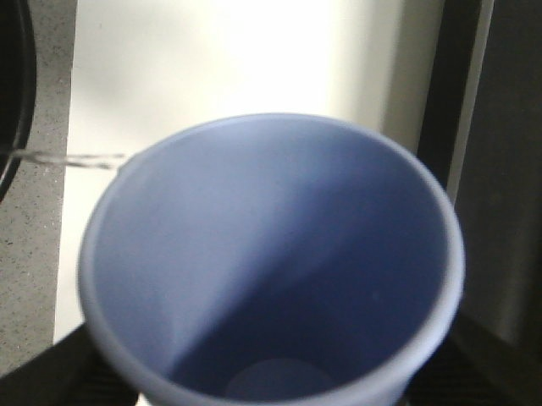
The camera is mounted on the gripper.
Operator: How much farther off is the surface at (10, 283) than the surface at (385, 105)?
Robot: I'd say 46 millimetres.
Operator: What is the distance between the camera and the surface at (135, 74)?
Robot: Roughly 364 millimetres.
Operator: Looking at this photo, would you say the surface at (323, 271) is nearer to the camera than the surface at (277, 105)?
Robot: Yep.
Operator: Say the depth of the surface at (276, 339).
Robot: Depth: 161 millimetres.
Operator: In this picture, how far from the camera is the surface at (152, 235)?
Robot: I'd estimate 118 millimetres.
